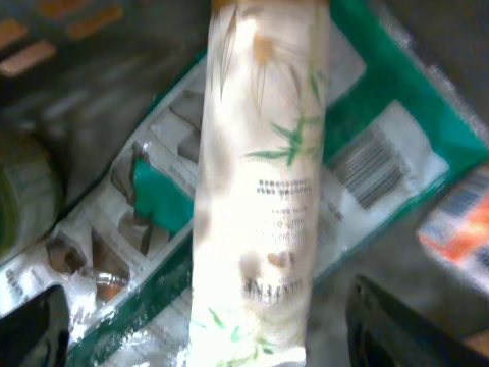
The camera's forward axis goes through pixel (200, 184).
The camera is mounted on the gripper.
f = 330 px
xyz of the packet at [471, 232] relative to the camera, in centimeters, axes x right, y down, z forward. (13.3, 2.3, 16.1)
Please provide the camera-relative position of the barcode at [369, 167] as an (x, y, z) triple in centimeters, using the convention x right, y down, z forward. (9.0, -0.9, 17.6)
